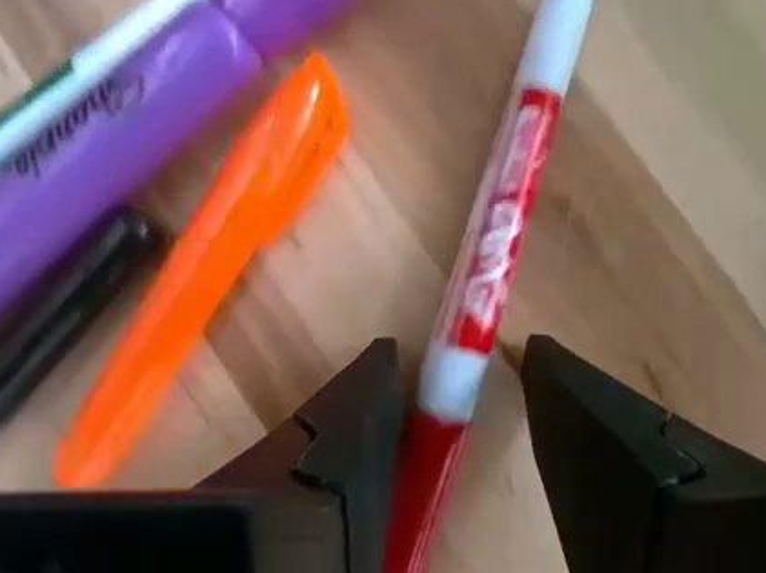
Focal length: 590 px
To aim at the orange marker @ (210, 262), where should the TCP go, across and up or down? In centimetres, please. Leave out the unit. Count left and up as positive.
4.4, 2.1

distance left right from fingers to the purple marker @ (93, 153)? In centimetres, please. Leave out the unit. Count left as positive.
6.4

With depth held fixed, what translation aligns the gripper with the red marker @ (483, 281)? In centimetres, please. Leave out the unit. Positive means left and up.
-0.2, 1.8

